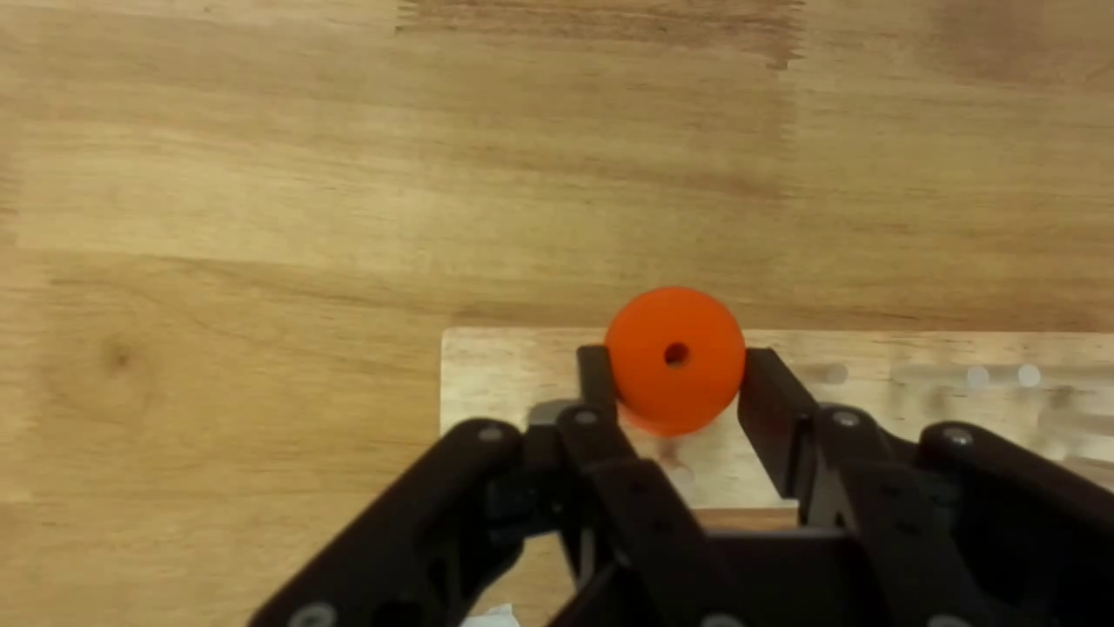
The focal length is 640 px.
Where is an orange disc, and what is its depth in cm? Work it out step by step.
Pixel: (674, 336)
Opposite edges: (661, 288), (696, 429)
Apparent size = sqrt((696 - 661)^2 + (429 - 288)^2) = 145 px
Physical size: about 3.7 cm
Depth = focal length * physical size / apparent size = 640 * 3.7 / 145 = 16.3 cm
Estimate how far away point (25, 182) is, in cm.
19.6
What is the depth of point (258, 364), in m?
0.20
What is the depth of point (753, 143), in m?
0.21
